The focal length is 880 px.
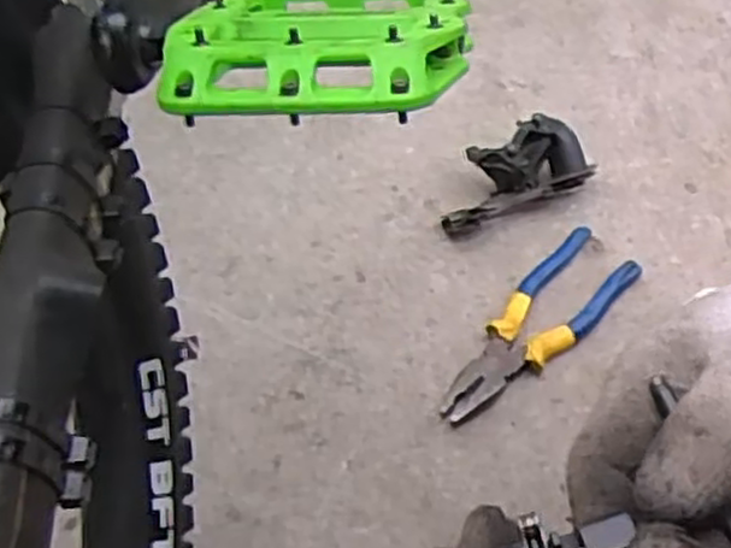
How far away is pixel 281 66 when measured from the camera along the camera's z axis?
26.7 centimetres

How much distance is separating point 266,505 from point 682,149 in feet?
1.503

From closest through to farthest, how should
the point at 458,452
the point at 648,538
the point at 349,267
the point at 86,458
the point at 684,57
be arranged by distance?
the point at 648,538, the point at 86,458, the point at 458,452, the point at 349,267, the point at 684,57

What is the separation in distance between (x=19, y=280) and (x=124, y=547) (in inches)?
9.96

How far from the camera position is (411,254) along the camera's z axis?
72.5 cm

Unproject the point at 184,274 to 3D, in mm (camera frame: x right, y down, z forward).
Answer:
(-143, -1, 718)

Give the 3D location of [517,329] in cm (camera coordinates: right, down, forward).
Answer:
(11.5, 4.2, 65.7)

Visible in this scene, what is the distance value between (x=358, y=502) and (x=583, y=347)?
0.203m

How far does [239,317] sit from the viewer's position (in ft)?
2.297

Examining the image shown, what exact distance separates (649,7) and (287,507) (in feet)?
1.899

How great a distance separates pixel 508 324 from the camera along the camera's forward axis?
0.657m

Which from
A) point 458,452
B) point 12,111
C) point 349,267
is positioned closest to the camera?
point 12,111

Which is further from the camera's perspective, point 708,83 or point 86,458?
point 708,83

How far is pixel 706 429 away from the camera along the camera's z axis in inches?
11.12

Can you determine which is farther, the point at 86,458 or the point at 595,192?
the point at 595,192

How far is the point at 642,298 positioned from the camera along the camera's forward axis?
0.681 meters

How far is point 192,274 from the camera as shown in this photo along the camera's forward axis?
71.9cm

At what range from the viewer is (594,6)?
846mm

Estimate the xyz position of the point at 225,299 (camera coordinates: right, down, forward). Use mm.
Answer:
(-109, 19, 708)

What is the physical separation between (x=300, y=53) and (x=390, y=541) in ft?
1.373

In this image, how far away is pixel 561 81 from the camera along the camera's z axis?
80.6 cm

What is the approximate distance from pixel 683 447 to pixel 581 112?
549 mm

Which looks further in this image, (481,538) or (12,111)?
(12,111)
